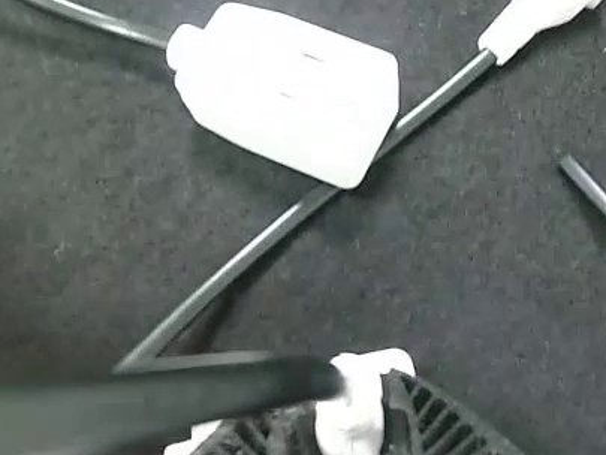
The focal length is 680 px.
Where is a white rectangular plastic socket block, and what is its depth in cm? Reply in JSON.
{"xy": [292, 90], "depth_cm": 15.8}
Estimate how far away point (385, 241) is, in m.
0.172
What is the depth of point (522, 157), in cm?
18.0
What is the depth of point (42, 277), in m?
0.165
